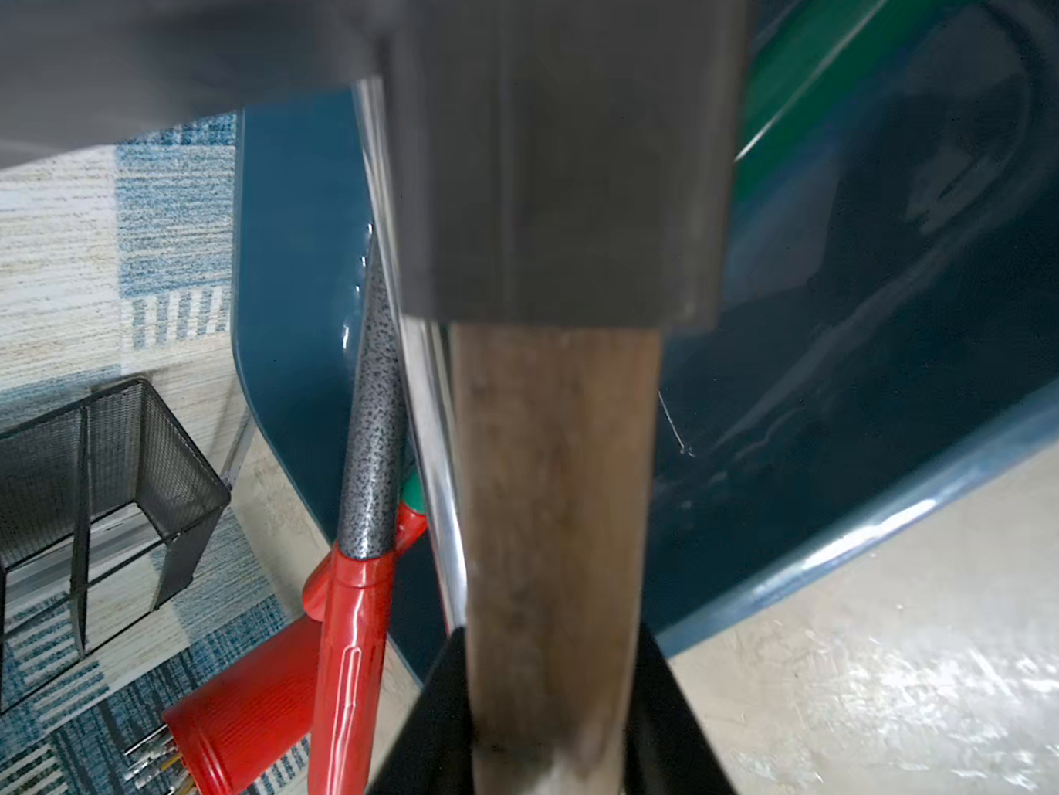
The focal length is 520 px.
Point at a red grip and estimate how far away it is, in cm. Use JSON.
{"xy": [356, 618], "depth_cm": 20.7}
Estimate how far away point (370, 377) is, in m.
0.20
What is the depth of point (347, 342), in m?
0.34
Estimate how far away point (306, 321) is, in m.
0.31
